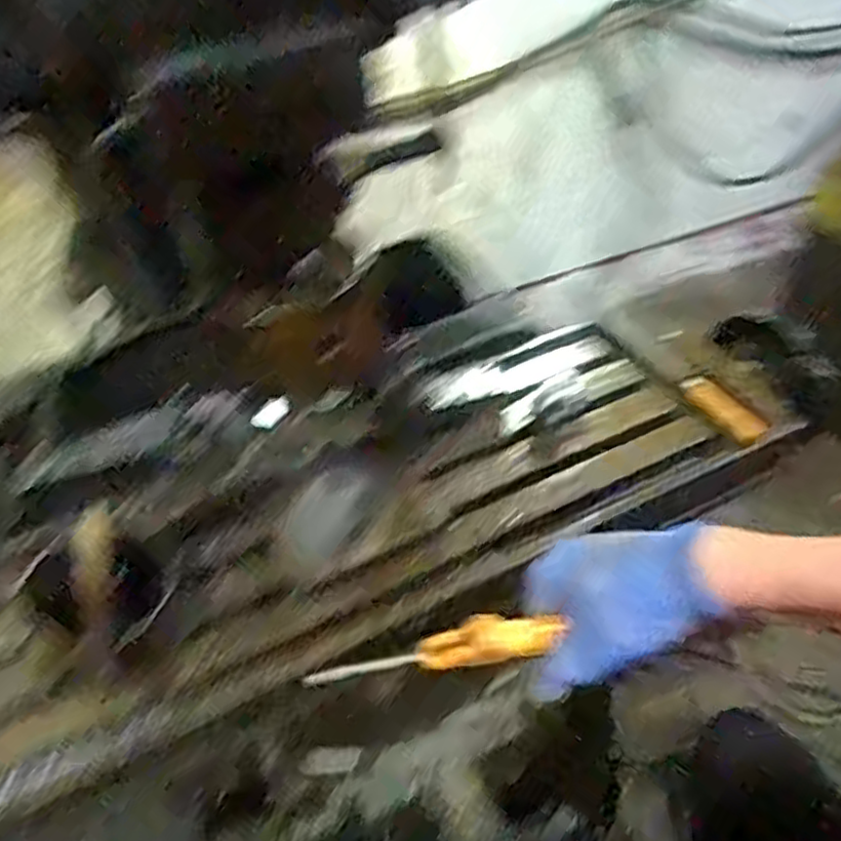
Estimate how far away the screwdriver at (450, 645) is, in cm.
42.2
